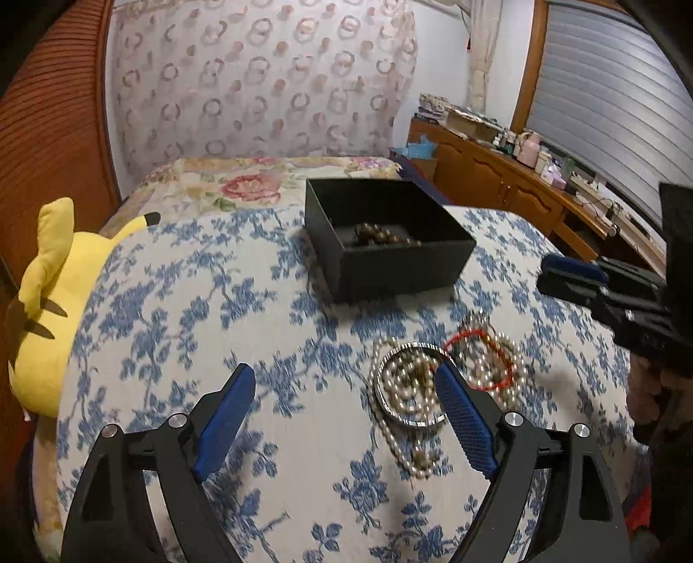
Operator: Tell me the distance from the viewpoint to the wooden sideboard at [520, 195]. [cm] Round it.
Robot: around 118 cm
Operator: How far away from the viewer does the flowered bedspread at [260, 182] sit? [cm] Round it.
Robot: around 102 cm
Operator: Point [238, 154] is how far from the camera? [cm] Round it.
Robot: around 171 cm
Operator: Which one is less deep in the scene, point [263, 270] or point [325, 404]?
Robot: point [325, 404]
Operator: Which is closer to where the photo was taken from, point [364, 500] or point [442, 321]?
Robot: point [364, 500]
